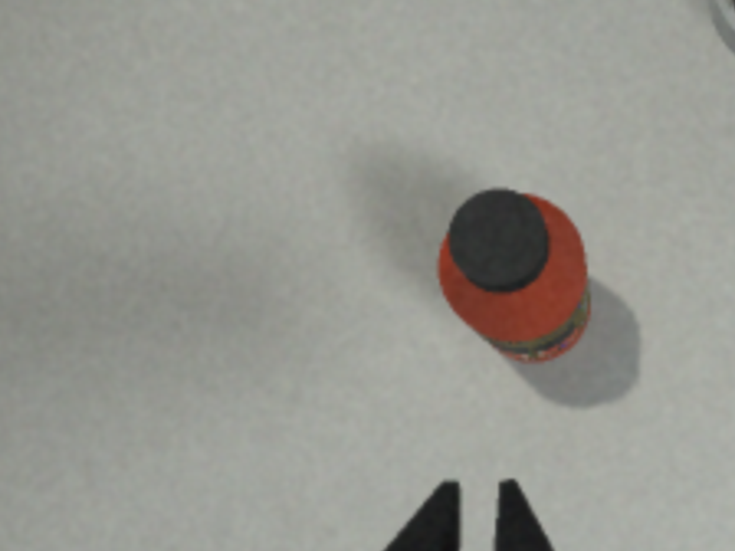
As for the bottle near column 506, row 260 and the spot at column 162, row 493, the farther away is the spot at column 162, row 493.
The spot at column 588, row 414 has a depth from the camera of 12.4 inches.
The spot at column 185, row 421 lies at roughly 14.5 inches from the camera.
The depth of the spot at column 441, row 67 is 14.6 inches.
